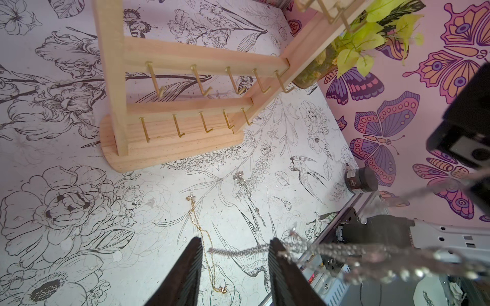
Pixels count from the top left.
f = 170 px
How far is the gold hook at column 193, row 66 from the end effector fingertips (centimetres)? 14.9 cm
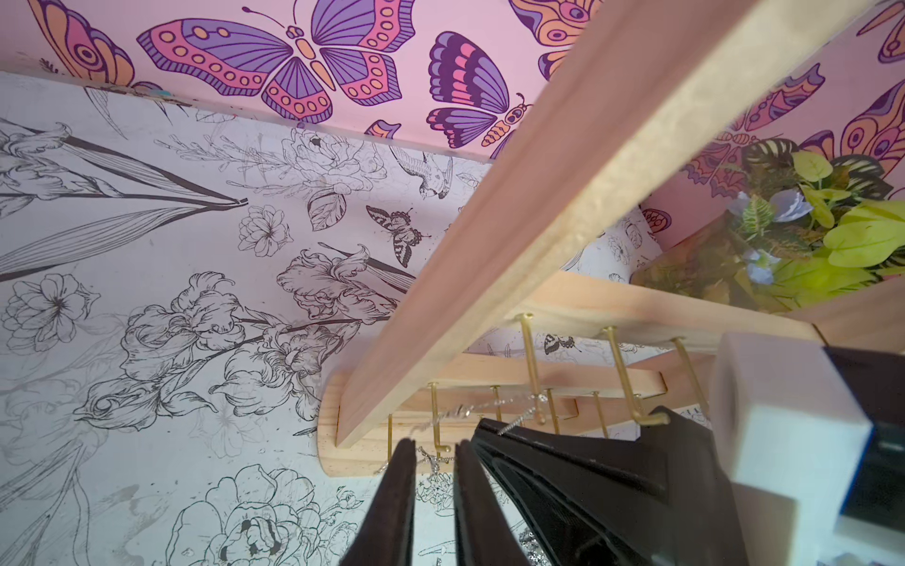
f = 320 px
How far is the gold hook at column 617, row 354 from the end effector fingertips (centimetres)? 9.0 cm
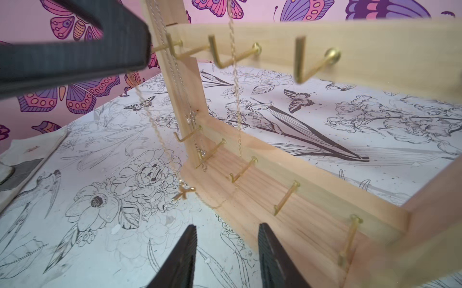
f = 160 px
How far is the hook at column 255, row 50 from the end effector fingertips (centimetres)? 10.0 cm
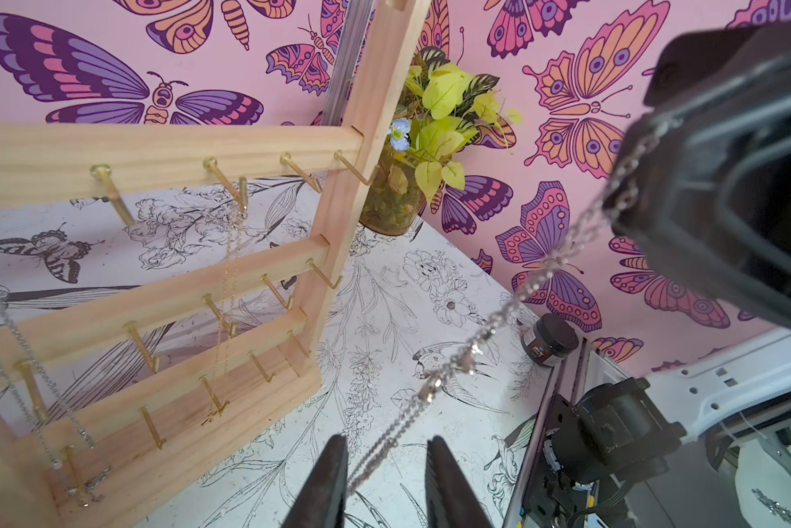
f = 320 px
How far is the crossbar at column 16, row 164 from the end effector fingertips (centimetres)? 15.0 cm
